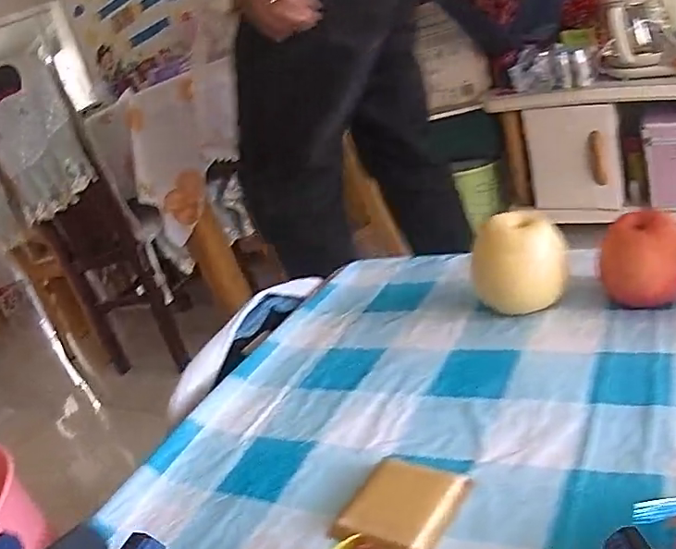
additional distance the blue checked tablecloth near 571,382 beyond the gold square packet near 400,511 (mm)	62
nearest to cam (the red apple near 645,262|the point at 597,14)	red apple near 645,262
depth at the point at 154,284 (mm)	1542
the point at 579,399-the point at 227,179 closer to camera	point at 579,399
the point at 95,494 distance from lens (mm)	1251
the point at 128,100 z distance from camera (mm)	1397
camera-to-point at 666,420 distance (mm)	282
